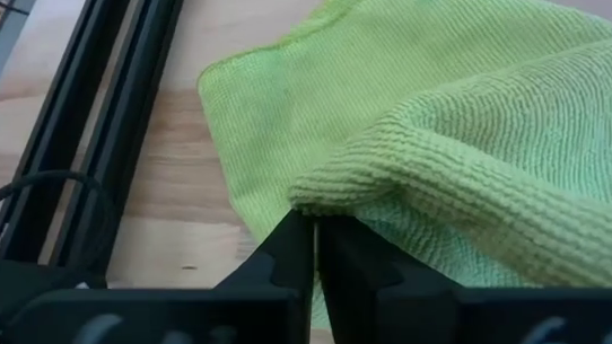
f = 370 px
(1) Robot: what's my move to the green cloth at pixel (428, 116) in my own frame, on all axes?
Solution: Right 34 mm, up 29 mm, forward 8 mm
